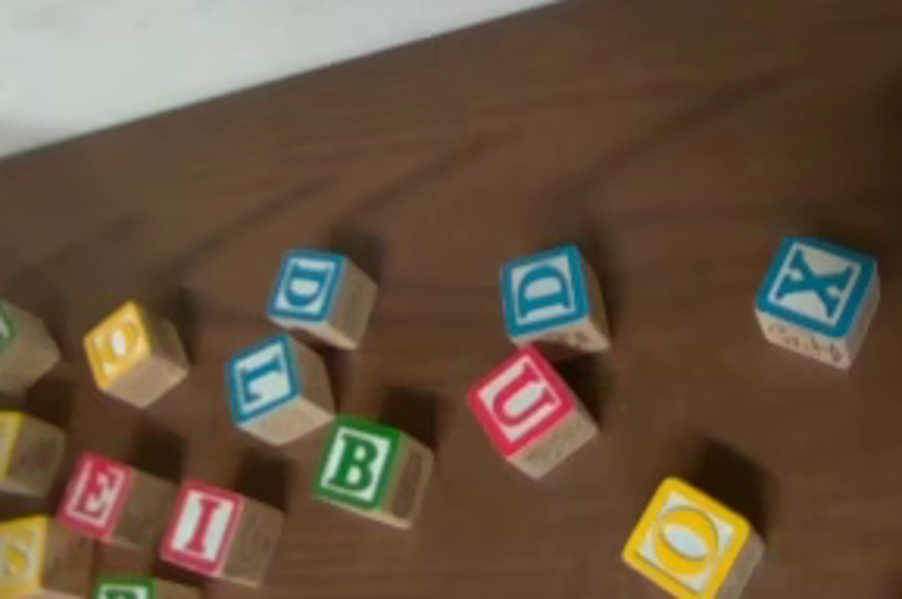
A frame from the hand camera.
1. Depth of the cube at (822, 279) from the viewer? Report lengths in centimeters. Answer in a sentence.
That's 32.4 cm.
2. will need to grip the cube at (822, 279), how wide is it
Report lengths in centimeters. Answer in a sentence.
It's about 3.4 cm across.
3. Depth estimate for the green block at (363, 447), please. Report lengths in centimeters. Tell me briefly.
Roughly 36.7 cm.
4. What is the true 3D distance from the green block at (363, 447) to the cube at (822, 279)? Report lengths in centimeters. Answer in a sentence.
I'd say 16.8 cm.
